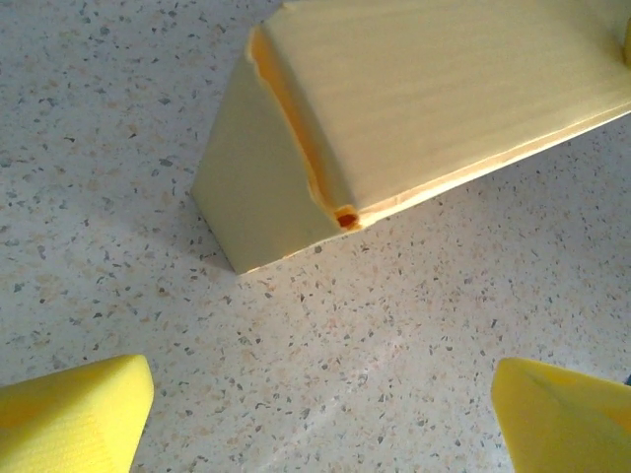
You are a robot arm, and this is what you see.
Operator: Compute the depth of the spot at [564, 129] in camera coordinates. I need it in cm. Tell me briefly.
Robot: Looks like 9.1 cm.
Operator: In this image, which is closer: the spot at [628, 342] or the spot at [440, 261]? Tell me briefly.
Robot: Should be the spot at [440, 261].
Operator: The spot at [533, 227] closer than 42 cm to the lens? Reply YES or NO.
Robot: YES
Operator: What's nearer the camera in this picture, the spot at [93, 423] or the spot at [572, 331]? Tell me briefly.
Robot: Closer: the spot at [93, 423]
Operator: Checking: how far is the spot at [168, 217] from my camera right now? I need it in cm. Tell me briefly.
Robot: 15.3 cm from the camera.
